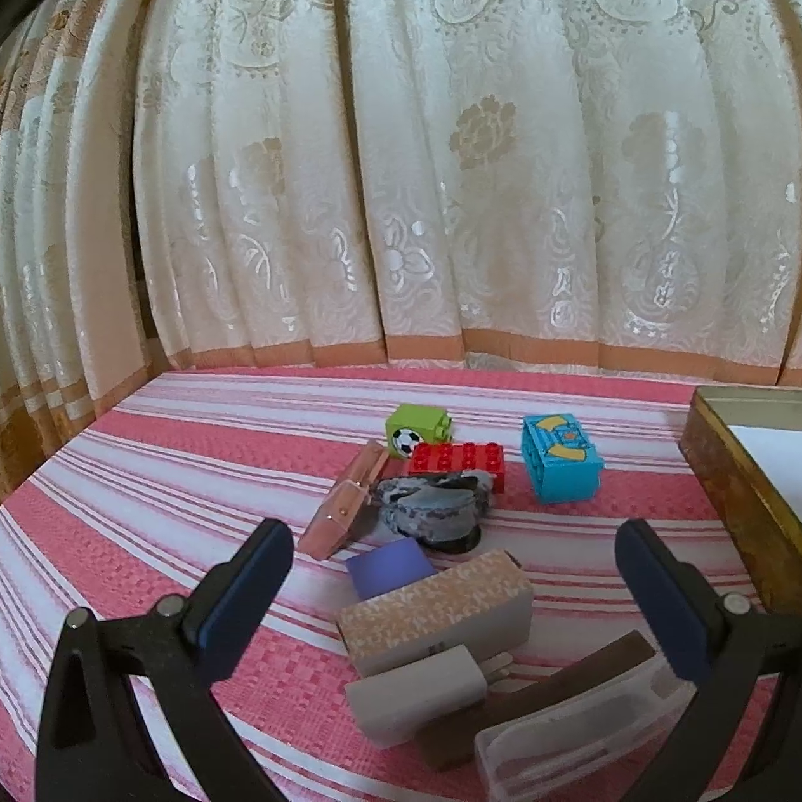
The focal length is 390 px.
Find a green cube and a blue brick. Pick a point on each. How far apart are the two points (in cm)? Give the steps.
Green cube: at (419, 424), depth ≈ 27.8 cm
Blue brick: at (559, 455), depth ≈ 23.7 cm
Difference in the image plane ≈ 9.3 cm
Depth difference = 27.8 - 23.7 = 4.1 cm
Distance = √(difference in the image plane² + depth difference²) = √(9.3² + 4.1²) = 10.2 cm
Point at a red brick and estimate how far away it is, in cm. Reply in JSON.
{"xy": [457, 459], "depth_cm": 25.8}
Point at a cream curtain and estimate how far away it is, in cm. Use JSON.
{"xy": [464, 199], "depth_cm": 37.7}
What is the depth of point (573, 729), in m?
0.081
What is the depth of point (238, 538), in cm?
21.4
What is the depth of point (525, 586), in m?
0.141
